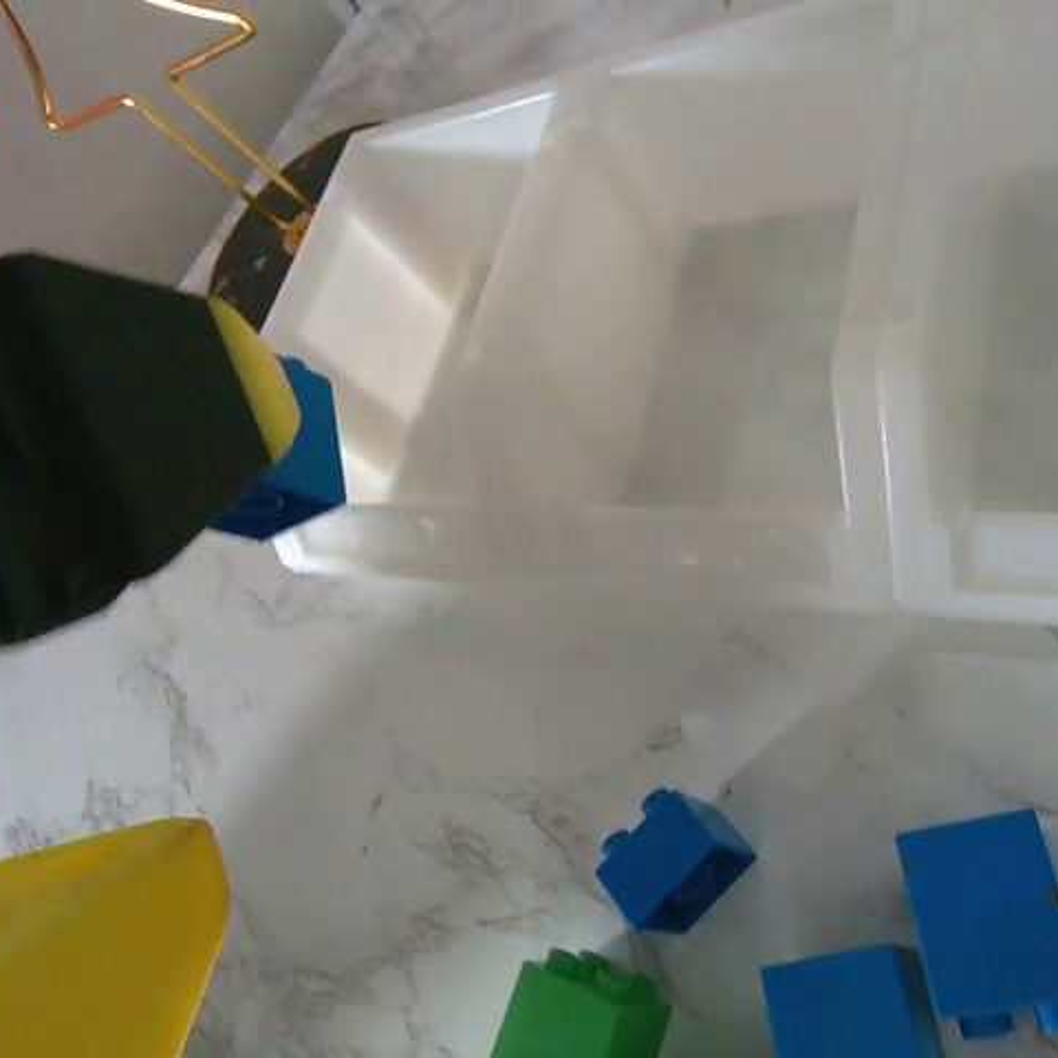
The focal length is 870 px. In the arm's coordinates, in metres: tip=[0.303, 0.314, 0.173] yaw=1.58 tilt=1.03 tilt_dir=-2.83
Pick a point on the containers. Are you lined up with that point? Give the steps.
Containers: at (602, 541)
Going straight down, the gripper lands at: (907, 956)
Gap right in the picture ≈ -0.072 m
Gap up in the picture ≈ 0.116 m
Picture right, in the arm's axes = (cos(yaw), sin(yaw)) = (cos(1.58), sin(1.58)) = (-0.009, 1.000)
Picture up, in the arm's axes = (-sin(yaw), cos(yaw)) = (-1.000, -0.009)
Move = gap right × picture right + gap up × picture up = -0.072 × (-0.009, 1.000) + 0.116 × (-1.000, -0.009) = (-0.115, -0.073) m
New position = tip + move = (0.303, 0.314) + (-0.115, -0.073) = (0.188, 0.241) m
Length of the move = √((-0.115)² + (-0.073)²) = 0.136 m
Lined up (within 0.02 m)? 0.136 ≥ 0.02, so no
